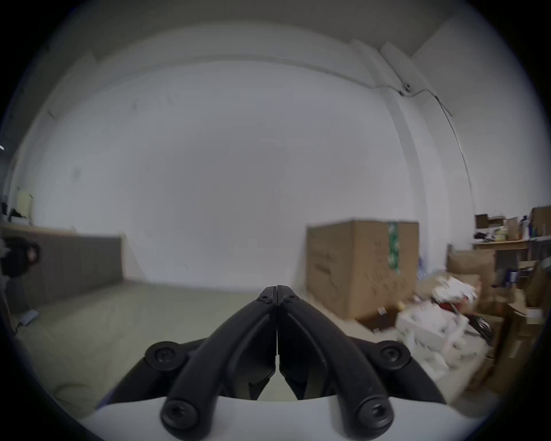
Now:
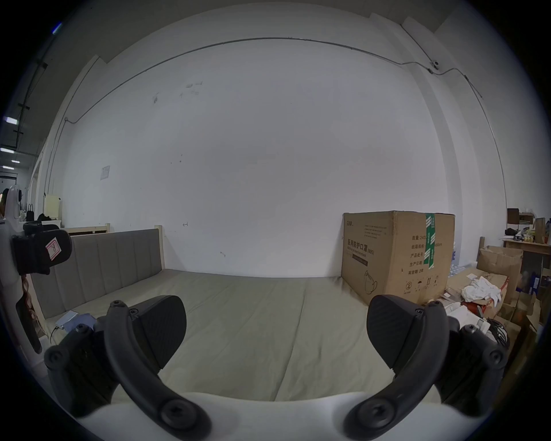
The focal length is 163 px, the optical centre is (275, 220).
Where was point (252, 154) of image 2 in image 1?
[219, 165]
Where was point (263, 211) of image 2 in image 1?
[225, 222]
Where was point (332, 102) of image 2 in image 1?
[301, 119]
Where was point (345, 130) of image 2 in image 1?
[311, 146]
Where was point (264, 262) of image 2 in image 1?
[226, 274]
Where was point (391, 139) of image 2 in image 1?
[355, 156]
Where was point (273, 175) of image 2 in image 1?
[237, 186]
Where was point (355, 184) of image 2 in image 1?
[318, 198]
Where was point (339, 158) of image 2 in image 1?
[303, 173]
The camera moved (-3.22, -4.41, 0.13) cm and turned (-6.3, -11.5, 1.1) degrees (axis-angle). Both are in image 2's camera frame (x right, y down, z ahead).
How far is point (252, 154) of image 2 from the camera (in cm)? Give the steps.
Same point in image 1: (219, 165)
Lens distortion: small
Corrected for the turn = (219, 165) rotated by (6.3, 11.5, -1.1) degrees = (251, 148)
Disparity in y = 148 - 154 = -6 px, too small to triangulate
Depth ≈ 119.1 cm
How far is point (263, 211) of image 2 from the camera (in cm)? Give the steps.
Same point in image 1: (225, 222)
Lens distortion: small
Corrected for the turn = (225, 222) rotated by (6.3, 11.5, -1.1) degrees = (259, 205)
Disparity in y = 205 - 211 = -6 px, too small to triangulate
Depth ≈ 119.8 cm
